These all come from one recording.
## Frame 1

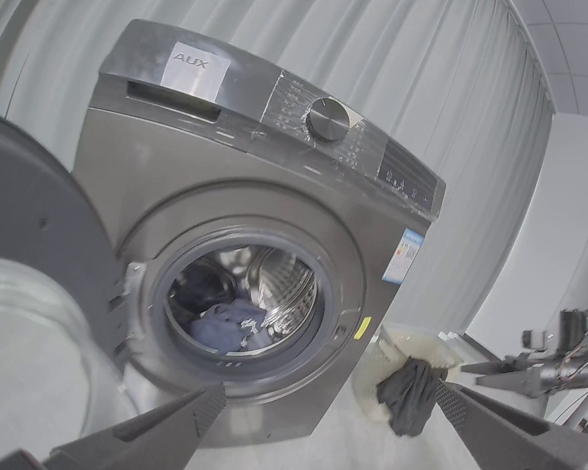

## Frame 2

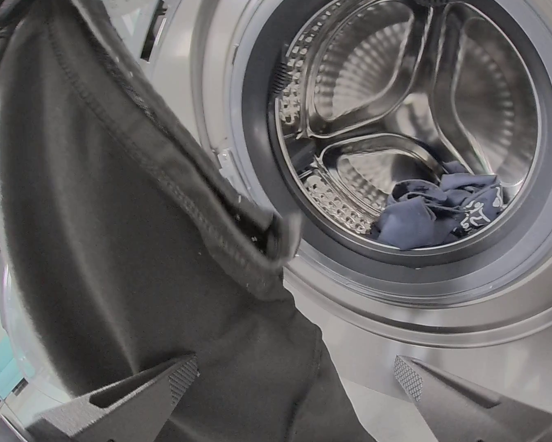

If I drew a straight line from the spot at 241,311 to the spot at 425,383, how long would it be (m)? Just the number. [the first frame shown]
0.669
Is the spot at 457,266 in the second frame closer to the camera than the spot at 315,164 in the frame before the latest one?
Yes.
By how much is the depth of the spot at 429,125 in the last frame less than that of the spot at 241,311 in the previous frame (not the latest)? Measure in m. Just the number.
0.305
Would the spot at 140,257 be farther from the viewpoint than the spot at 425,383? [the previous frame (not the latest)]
No.
